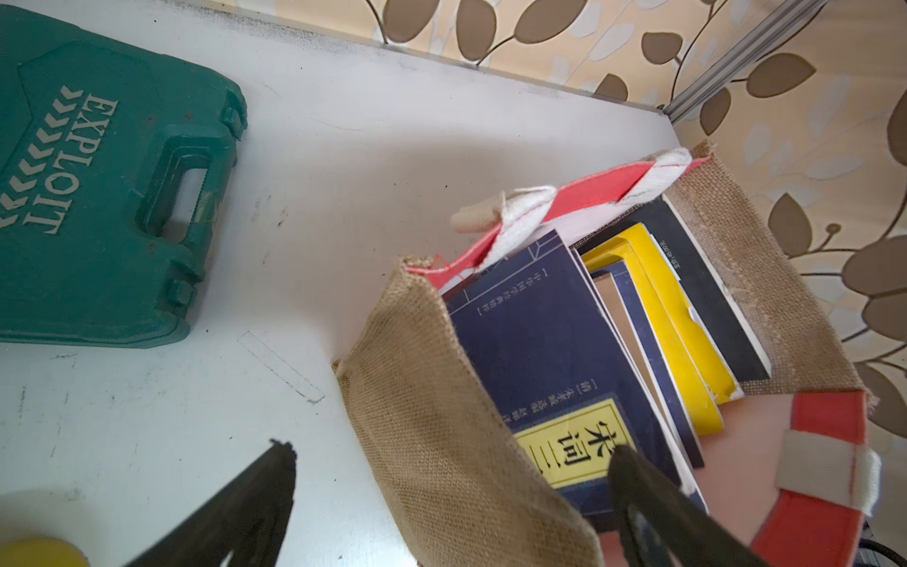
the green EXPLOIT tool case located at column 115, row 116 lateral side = left
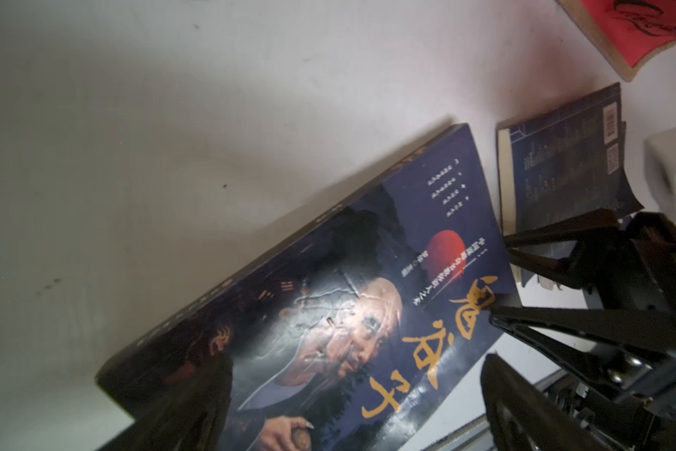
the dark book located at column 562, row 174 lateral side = right
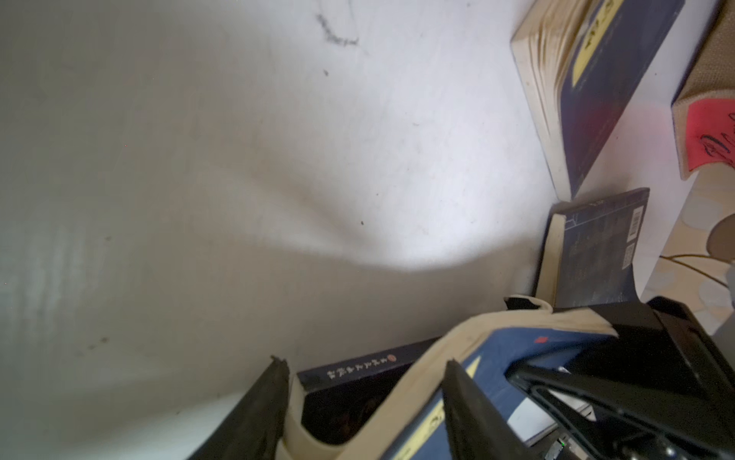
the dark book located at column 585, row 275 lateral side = right
